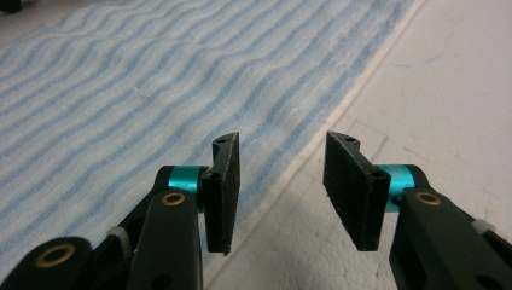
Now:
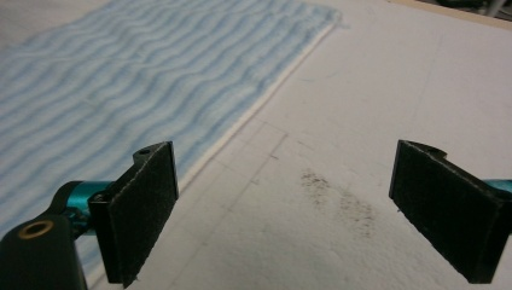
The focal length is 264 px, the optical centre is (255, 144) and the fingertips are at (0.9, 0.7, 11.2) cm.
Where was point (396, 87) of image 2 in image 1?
out of view
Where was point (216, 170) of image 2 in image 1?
[303, 184]
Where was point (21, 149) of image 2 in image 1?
[62, 149]
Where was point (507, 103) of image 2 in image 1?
out of view
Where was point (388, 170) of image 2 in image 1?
out of view
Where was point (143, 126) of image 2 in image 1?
[205, 126]
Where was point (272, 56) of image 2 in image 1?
[356, 36]
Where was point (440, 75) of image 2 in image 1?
out of view
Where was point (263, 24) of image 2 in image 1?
out of view
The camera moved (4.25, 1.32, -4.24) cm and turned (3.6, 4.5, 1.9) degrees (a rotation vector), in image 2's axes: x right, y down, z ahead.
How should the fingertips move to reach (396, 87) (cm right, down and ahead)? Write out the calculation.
Same point in image 1: out of view, so can't triangulate
Estimated depth ≈ 22.4 cm
Right of the camera ≈ 12.1 cm
Down from the camera ≈ -4.9 cm
From the fingertips = (right, down, depth) - fingertips = (12.1, -4.9, 22.4) - (0.9, 0.7, 11.2) = (11.2, -5.6, 11.2) cm
Is that point where the fingertips would close? no
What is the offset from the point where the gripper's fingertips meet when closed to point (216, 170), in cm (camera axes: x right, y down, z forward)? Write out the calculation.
Same point in image 1: (303, 184)
Lens distortion: small
Without the rotation = (303, 184) rotated by (-3.6, -4.5, -1.9) degrees = (284, 199)
Parallax in x = 284 - 216 = 68 px
Pixels from centre = 284 - 255 = 29 px
Depth = (focal length × move right - pixels from centre × move ahead) / parallax = (264 × 4.25 - 29 × (-4.24)) / 68 = (1122 - (-122.96)) / 68 = 1244.96 / 68 = 18.3 cm
Right of the camera = (x - centre x) × depth / focal length = (216 - 255) × 18.3 / 264 = -2.7 cm
Down from the camera = (y - centre y) × depth / focal length = (170 - 144) × 18.3 / 264 = 1.8 cm
From the fingertips = (right, down, depth) - fingertips = (-2.7, 1.8, 18.3) - (0.9, 0.7, 11.2) = (-3.6, 1.1, 7.1) cm
Is that point where the fingertips would close? no
